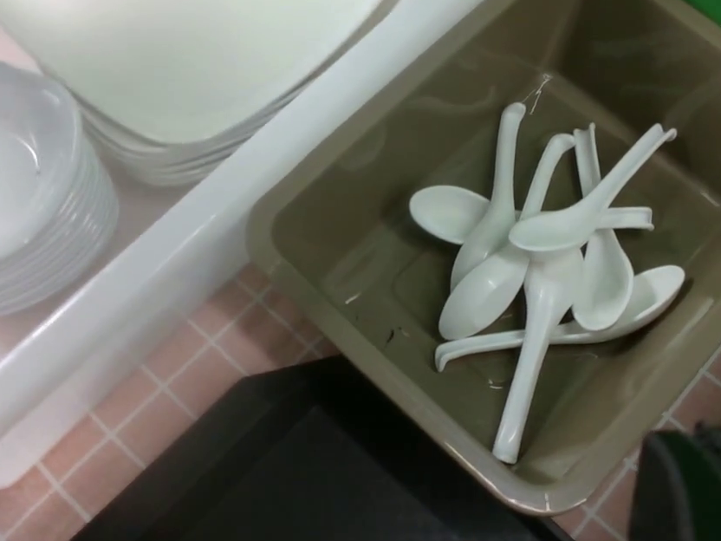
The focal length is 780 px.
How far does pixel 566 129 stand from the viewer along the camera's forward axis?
0.533 metres

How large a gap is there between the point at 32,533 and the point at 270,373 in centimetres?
15.5

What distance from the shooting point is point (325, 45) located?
1.585 feet

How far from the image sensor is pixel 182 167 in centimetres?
48.8

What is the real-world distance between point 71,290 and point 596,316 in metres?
0.314

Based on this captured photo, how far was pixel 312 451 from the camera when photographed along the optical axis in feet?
1.477

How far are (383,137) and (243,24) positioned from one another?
0.449 ft

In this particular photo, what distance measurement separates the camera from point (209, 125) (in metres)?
0.470

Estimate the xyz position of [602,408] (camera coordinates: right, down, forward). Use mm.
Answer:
(127, 73, 405)

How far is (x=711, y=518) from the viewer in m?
0.079

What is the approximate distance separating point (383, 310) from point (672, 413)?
0.183m

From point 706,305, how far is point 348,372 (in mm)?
202

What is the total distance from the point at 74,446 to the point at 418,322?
0.213 metres

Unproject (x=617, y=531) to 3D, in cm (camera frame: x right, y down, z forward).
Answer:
(14.3, 14.6, 43.1)

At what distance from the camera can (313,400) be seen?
0.459 m

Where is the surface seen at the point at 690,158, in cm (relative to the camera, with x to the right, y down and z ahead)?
(21.8, -7.4, 51.0)

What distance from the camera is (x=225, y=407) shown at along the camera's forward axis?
0.449 metres

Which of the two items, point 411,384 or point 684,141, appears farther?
point 684,141

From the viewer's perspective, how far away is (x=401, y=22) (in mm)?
412
